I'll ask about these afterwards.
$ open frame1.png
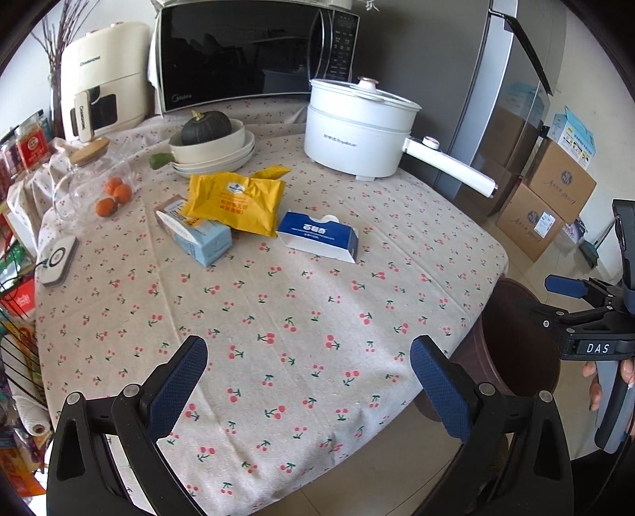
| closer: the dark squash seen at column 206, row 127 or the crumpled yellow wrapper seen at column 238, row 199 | crumpled yellow wrapper |
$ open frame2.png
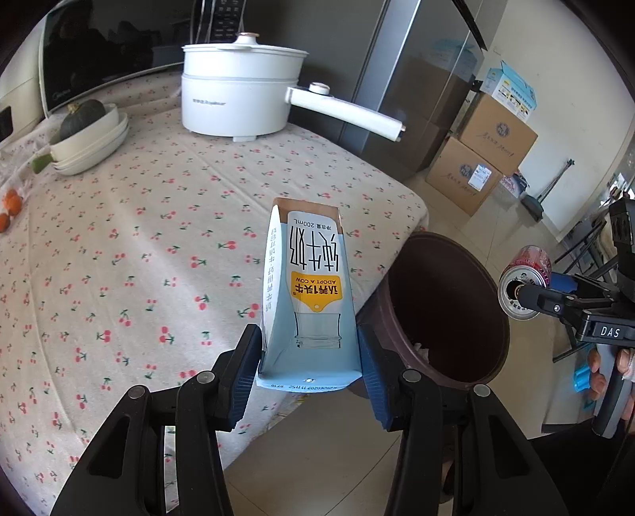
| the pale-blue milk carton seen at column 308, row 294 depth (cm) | 11.8 |
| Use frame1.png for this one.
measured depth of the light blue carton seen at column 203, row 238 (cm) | 26.4 |
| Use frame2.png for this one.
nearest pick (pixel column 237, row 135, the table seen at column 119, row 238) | table seen at column 119, row 238 |
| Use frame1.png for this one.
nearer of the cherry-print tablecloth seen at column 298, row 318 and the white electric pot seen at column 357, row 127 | cherry-print tablecloth |
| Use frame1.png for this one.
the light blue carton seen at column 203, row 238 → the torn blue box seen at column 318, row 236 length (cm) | 13.9 |
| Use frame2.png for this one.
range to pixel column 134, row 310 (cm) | 17.7 |
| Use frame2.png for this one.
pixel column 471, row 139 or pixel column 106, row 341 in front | pixel column 106, row 341 |
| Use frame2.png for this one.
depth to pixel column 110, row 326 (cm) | 16.0 |
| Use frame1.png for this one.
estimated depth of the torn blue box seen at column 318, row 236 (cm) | 29.7 |
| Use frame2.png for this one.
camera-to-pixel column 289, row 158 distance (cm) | 36.7 |
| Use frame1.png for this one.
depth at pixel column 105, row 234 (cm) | 29.2 |
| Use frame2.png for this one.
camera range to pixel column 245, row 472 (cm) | 32.6 |
